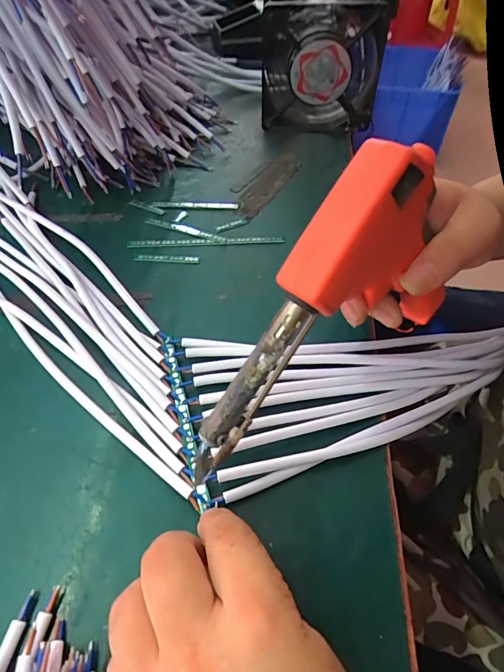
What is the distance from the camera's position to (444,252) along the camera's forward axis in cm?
23.0

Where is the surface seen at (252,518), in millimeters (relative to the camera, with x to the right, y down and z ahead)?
(0, 98, 235)

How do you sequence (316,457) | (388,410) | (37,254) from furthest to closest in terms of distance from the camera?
(37,254)
(388,410)
(316,457)

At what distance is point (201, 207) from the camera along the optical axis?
1.327 feet

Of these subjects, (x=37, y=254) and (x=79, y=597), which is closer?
(x=79, y=597)

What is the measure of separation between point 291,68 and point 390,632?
46.9 cm

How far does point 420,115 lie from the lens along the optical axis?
167.8 cm

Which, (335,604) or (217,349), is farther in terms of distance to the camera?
(217,349)

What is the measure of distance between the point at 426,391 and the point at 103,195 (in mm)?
336

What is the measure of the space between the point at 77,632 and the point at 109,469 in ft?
0.254

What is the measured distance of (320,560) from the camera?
0.226 meters

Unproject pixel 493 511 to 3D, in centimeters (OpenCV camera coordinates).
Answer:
(17.3, 12.6, 31.2)

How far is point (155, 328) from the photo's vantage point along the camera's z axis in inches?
12.20

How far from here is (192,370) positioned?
28.6 cm

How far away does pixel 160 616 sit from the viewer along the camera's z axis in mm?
158

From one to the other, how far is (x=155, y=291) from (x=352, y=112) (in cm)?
31.4

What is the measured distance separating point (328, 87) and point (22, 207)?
0.325 meters

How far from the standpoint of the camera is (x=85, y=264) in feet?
1.136

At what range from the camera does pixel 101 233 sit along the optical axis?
0.381m

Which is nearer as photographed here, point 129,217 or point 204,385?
point 204,385

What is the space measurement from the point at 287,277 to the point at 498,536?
254mm

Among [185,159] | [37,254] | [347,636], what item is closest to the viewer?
[347,636]

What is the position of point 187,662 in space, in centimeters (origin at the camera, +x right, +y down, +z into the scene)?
(-2.1, 10.8, 14.5)
